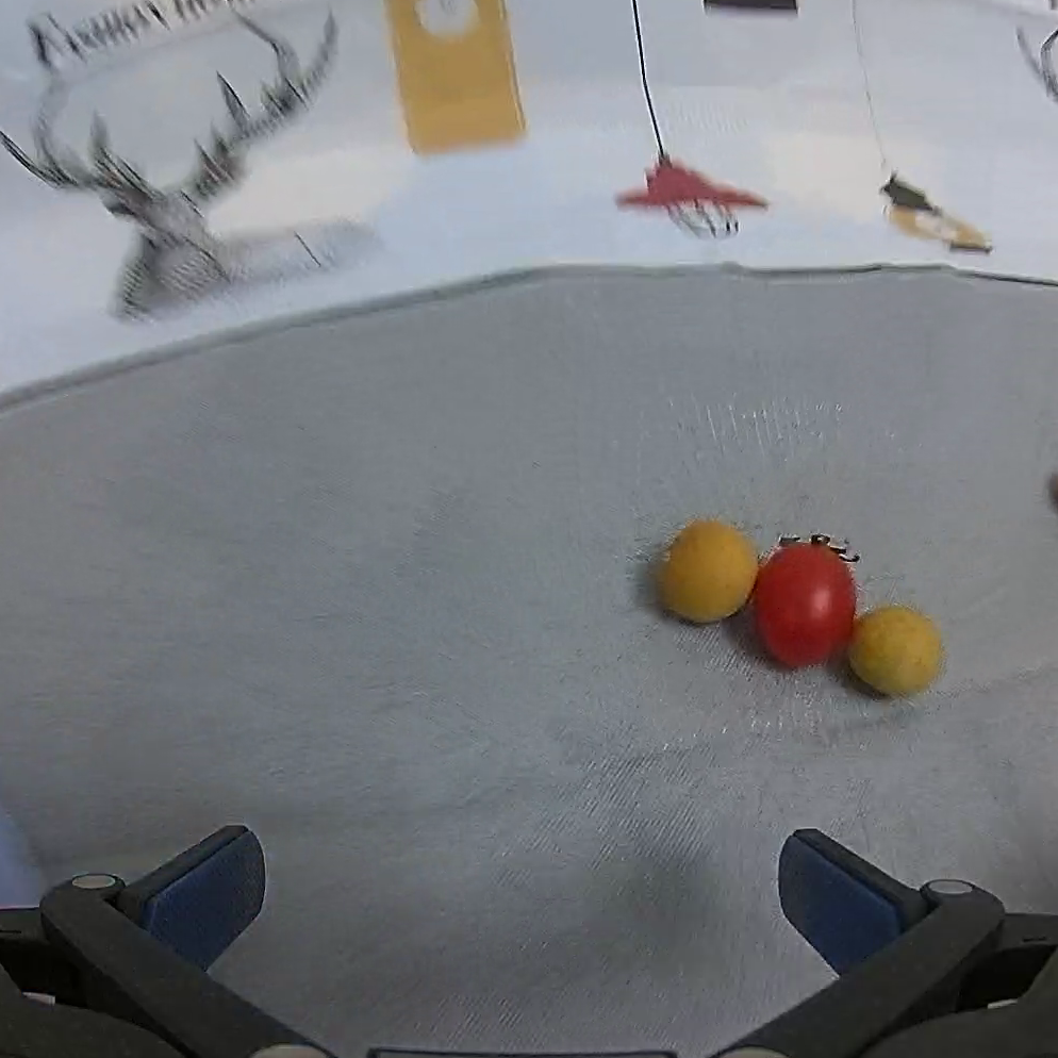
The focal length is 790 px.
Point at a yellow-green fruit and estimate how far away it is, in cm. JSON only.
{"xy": [706, 574], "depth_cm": 20.5}
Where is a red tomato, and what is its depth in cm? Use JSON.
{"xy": [806, 593], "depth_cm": 19.6}
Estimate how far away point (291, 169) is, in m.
0.335
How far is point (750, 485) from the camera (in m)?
0.241
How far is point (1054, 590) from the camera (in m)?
0.223
